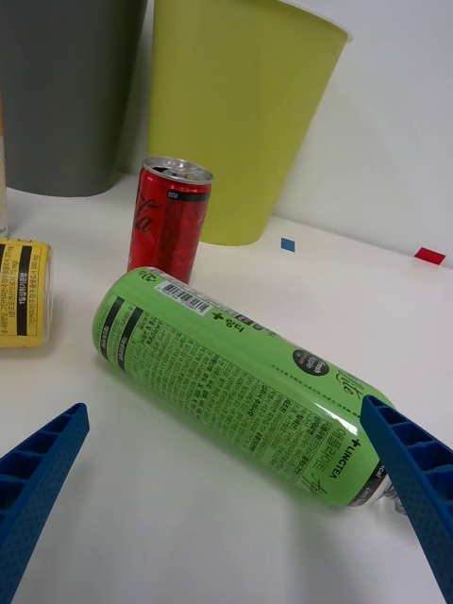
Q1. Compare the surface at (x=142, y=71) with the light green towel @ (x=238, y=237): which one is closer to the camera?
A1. No light green towel visible

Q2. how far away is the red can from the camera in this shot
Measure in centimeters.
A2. ~26.5 centimetres

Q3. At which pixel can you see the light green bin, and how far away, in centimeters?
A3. (x=235, y=113), 34.5 centimetres

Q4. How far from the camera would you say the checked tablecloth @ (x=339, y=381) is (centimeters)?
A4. No checked tablecloth in view

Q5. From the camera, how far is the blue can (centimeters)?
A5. No blue can in this image

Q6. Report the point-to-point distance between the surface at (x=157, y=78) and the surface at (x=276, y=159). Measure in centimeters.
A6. ~14.4 centimetres

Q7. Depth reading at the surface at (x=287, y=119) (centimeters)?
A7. ~36.2 centimetres

